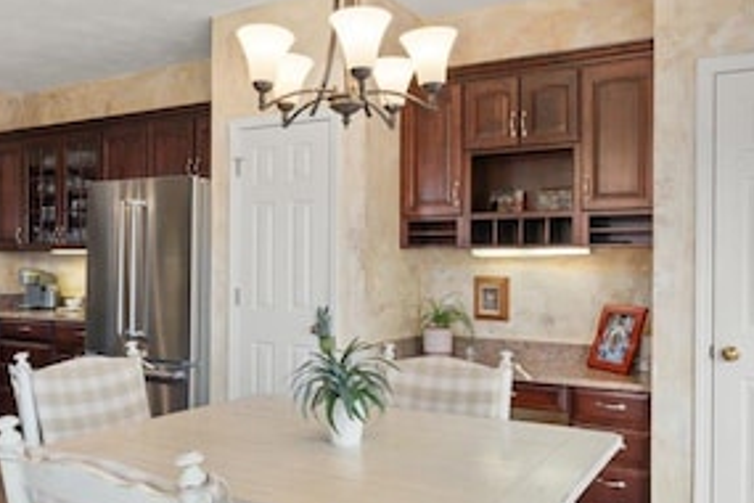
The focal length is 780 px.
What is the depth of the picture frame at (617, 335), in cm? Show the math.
Edges: (626, 304), (609, 374)
Real span ≈ 35.2 cm
Span in pixels = √((626 - 609)² + (374 - 304)²) = 72 px
Distance from the camera = focal length · real span / span in pixels = 780 · 35.2 / 72 = 381.3 cm
